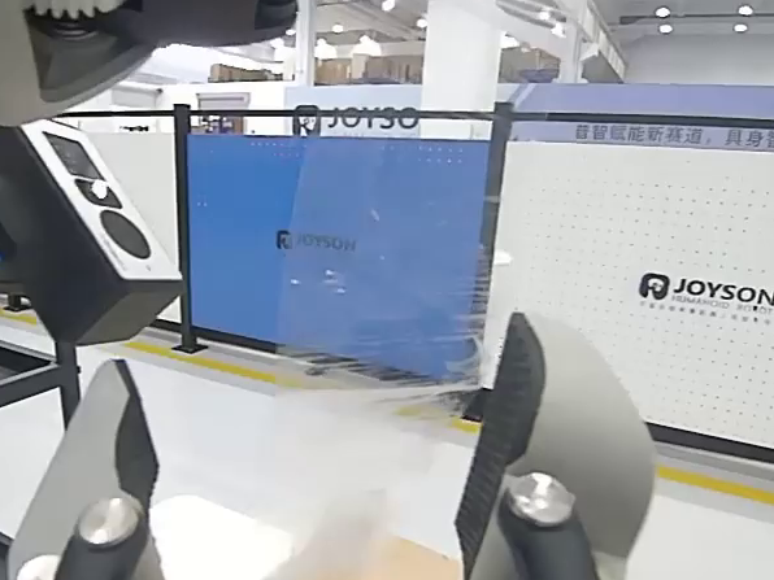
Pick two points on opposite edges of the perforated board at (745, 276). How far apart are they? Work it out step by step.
Real size: about 95.1 cm
Opposite edges: (719, 436), (765, 154)
Size in the image = sqrt((765 - 719)^2 + (436 - 154)^2) = 286 px
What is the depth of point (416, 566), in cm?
37.8
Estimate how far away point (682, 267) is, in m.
2.09
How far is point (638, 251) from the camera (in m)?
2.15
